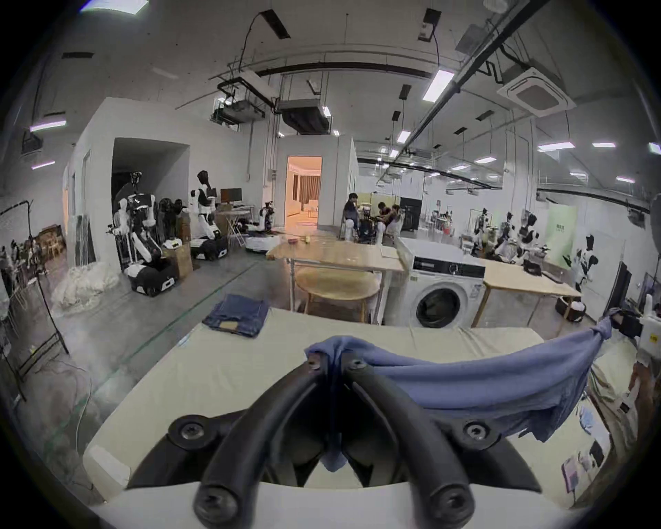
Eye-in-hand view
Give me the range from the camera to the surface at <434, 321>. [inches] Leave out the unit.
52.2

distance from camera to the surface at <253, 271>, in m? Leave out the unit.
2.812

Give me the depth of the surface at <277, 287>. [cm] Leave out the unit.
243.5

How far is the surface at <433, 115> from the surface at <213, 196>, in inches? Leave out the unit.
214.4

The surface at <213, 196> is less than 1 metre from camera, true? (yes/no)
no

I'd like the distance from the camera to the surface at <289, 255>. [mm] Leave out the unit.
1353

